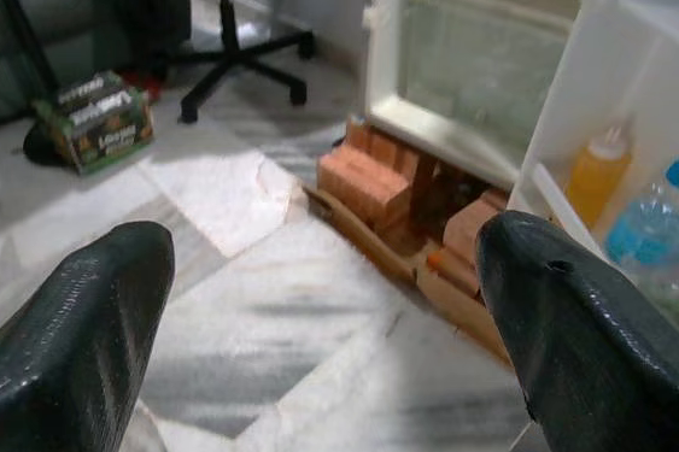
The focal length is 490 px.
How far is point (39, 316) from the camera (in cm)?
6.3
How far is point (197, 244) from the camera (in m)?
1.055
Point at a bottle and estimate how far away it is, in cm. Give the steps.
Location: (602, 162)
Edges: (575, 210), (626, 120)
Apparent size = sqrt((626 - 575)^2 + (210 - 120)^2) = 103 px
True size: about 11.4 cm
Distance from the camera = focal length * true size / apparent size = 490 * 11.4 / 103 = 54.2 cm
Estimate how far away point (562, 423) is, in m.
0.071
